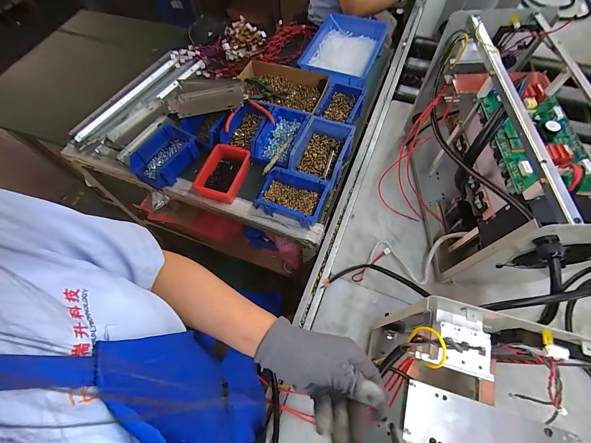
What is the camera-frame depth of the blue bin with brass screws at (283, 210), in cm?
64.5
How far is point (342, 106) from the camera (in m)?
0.738
